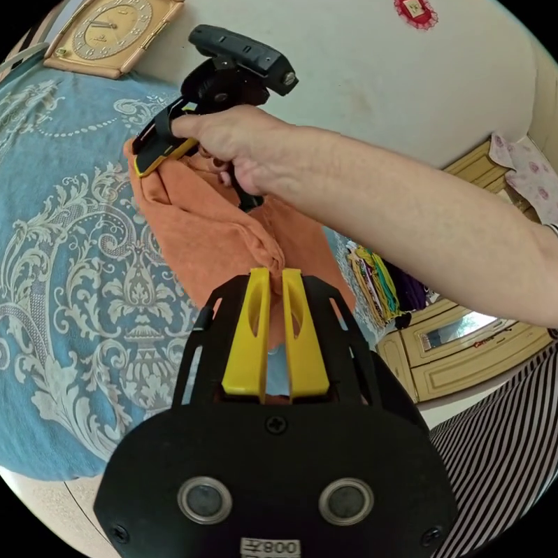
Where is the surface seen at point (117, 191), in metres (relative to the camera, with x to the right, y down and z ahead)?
(-0.271, -0.146, 0.241)

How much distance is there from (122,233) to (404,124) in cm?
166.2

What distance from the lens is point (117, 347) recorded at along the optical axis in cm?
17.3

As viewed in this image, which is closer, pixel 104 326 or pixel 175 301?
pixel 104 326

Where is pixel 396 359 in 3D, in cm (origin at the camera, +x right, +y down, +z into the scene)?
(133.9, 91.8, 189.7)

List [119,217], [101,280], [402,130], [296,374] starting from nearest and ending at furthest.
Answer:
[296,374]
[101,280]
[119,217]
[402,130]

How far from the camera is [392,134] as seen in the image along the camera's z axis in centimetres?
103.2

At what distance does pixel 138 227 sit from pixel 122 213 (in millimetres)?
37

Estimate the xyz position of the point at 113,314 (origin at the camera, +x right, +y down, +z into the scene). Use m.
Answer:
(-0.200, 0.044, 0.186)

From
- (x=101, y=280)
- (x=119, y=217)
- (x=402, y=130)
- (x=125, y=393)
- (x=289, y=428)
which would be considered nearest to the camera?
(x=289, y=428)

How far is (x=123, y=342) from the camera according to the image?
182mm

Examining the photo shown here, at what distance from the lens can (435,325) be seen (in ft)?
5.068

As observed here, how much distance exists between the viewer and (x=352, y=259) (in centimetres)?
90.3

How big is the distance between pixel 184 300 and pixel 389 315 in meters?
0.818

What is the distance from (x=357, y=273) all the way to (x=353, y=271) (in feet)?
0.074

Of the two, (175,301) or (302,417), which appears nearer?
(302,417)

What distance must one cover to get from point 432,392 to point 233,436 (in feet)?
8.013

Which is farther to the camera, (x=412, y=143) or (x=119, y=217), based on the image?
(x=412, y=143)

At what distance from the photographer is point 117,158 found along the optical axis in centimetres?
25.4

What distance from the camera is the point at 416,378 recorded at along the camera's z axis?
1.666m

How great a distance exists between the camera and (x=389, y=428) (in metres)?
0.044

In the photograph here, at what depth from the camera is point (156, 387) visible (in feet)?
0.603

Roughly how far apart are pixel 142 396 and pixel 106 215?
257mm
